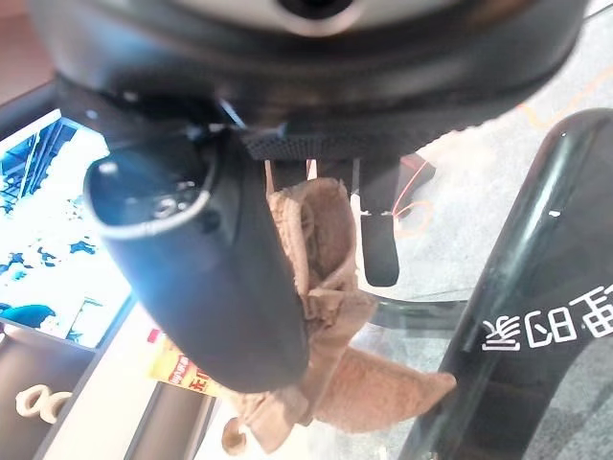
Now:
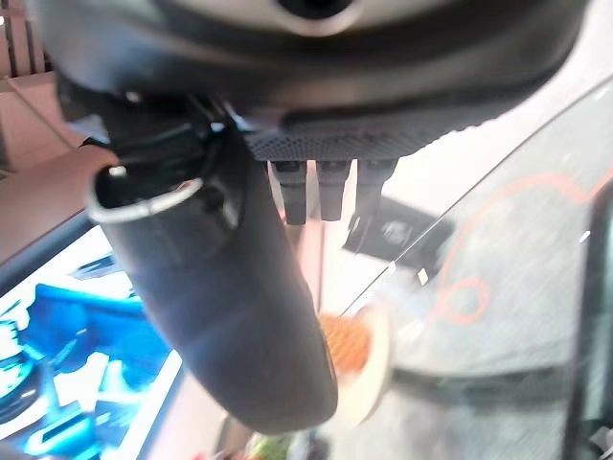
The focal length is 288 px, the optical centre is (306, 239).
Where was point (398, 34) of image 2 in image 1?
on the gripper
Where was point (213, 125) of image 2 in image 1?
on the gripper
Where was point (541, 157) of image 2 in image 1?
hidden
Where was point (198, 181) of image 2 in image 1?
moved
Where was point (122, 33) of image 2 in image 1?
on the gripper
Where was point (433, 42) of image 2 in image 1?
on the gripper
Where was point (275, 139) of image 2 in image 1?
on the gripper
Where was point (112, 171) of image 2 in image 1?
on the gripper
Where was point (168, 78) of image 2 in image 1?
on the gripper
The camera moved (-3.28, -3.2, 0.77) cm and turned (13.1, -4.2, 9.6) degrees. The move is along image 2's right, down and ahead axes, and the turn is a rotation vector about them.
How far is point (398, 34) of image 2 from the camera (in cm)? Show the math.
Match in image 1: it moves with the camera, so can't triangulate
Depth by eye ≈ 4.4 cm
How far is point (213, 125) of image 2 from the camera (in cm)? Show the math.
Match in image 1: it moves with the camera, so can't triangulate
Depth by eye ≈ 5.8 cm
